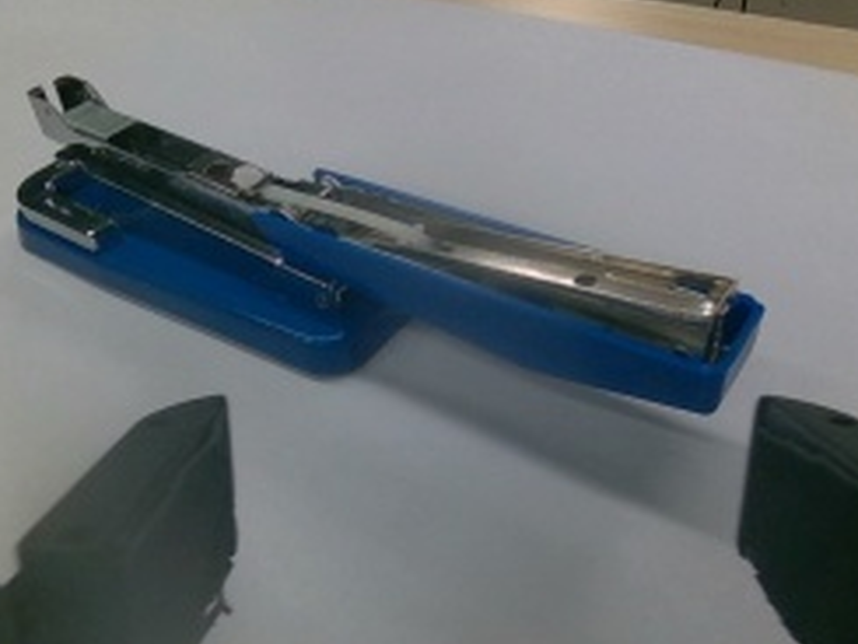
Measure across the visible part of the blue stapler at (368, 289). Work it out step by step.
Real size ≈ 4.4 cm
Edge pixels: (343, 372), (398, 194)
Apparent size = √((398 − 343)² + (372 − 194)²) = 186 px
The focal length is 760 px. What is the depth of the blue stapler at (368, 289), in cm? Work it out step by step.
Distance = focal length × real size ÷ apparent size = 760 × 4.4 ÷ 186 = 18.0 cm
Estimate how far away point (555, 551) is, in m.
0.148
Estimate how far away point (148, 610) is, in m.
0.069
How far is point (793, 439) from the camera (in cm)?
8.7
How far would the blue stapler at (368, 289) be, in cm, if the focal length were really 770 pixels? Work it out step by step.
Distance = focal length × real size ÷ apparent size = 770 × 4.4 ÷ 186 = 18.2 cm
